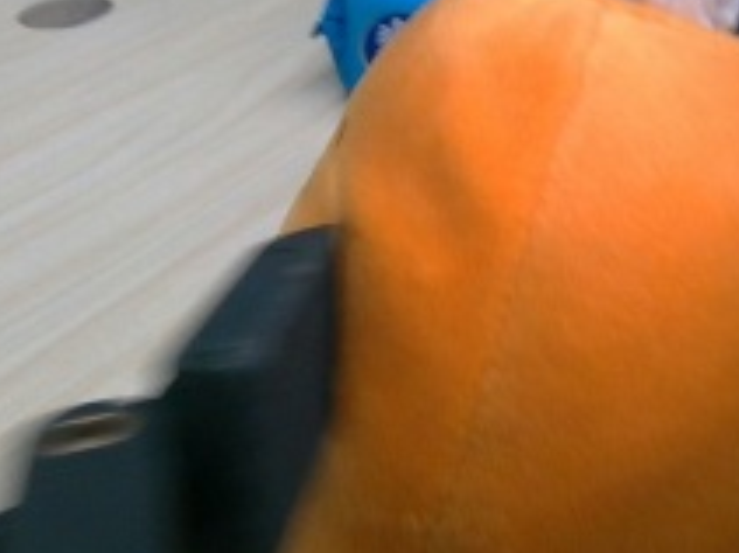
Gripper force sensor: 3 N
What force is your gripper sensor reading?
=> 3 N
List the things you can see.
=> Orange fuzzy object, blue package, dark gripper, pale wood-grain surface
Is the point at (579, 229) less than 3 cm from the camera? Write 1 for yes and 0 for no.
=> 0
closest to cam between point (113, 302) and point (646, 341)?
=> point (646, 341)
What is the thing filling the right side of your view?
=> It is a soft, fuzzy orange object with a seam, possibly a plush toy.
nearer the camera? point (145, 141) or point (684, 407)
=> point (684, 407)
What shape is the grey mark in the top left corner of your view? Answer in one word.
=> Oval
